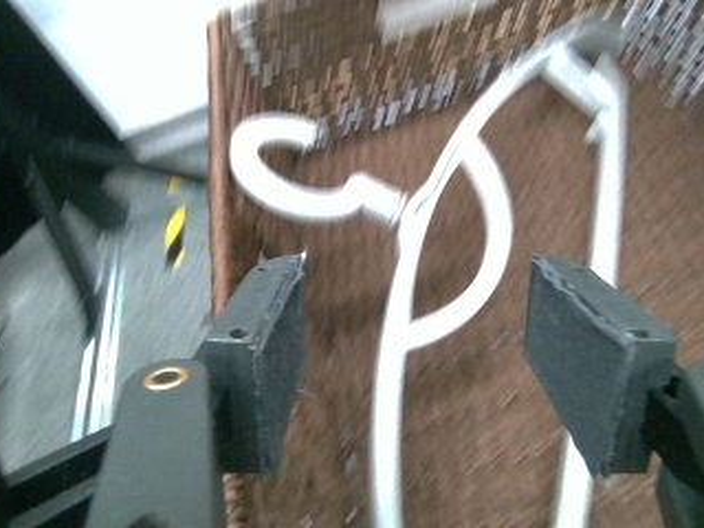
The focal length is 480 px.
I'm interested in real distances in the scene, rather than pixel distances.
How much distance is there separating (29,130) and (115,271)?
0.38m

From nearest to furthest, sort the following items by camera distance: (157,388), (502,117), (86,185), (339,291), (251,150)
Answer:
(157,388) < (251,150) < (339,291) < (502,117) < (86,185)

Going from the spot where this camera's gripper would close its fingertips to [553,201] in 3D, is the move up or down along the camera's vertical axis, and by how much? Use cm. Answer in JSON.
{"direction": "up", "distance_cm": 4.4}

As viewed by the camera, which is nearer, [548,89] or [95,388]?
[548,89]

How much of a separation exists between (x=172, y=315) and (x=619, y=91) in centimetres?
104.2

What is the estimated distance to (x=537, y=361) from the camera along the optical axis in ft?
0.34

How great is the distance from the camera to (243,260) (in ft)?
0.58

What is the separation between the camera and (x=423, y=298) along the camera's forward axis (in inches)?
10.45

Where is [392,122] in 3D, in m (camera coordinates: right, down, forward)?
(0.030, -0.104, 0.348)

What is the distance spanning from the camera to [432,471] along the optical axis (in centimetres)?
21.7

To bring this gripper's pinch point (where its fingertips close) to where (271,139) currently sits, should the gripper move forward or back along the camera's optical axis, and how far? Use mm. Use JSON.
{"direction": "forward", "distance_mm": 109}

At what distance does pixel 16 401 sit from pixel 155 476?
1.34 m

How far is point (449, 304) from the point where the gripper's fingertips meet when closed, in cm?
15.1

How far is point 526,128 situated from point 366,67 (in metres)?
0.11

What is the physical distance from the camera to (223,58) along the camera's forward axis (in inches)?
9.87

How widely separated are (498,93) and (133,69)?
1.31 meters

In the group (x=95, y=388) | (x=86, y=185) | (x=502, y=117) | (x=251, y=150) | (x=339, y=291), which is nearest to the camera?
(x=251, y=150)

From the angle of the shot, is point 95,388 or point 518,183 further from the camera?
point 95,388

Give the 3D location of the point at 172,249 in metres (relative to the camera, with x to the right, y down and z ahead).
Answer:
(-0.461, -0.037, 1.244)

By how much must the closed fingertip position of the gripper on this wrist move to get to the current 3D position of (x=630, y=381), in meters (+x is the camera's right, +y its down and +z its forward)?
(0.029, 0.010, -0.043)

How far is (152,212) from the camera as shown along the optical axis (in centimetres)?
134.3

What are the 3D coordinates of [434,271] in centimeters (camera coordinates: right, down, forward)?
(4.7, 0.4, 27.2)

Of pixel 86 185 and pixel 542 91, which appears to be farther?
pixel 86 185

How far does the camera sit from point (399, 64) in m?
0.31

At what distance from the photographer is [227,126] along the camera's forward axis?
0.712 ft

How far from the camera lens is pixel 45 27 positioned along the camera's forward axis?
118.4 centimetres

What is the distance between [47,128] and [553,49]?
3.904ft
